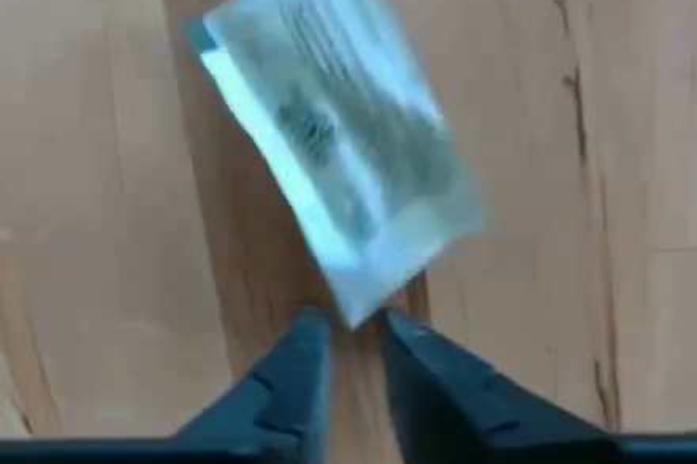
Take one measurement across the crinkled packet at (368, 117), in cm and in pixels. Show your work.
Actual size: about 3.2 cm
Opposite edges: (273, 170), (426, 86)
Apparent size = sqrt((426 - 273)^2 + (170 - 86)^2) = 175 px
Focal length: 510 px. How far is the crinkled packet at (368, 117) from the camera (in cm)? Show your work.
Distance from the camera = focal length * actual size / apparent size = 510 * 3.2 / 175 = 9.3 cm
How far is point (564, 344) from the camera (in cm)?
10.3
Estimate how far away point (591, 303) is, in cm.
10.0
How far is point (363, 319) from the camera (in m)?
0.10
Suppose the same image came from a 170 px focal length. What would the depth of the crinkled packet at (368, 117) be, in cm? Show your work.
Distance from the camera = focal length * actual size / apparent size = 170 * 3.2 / 175 = 3.1 cm
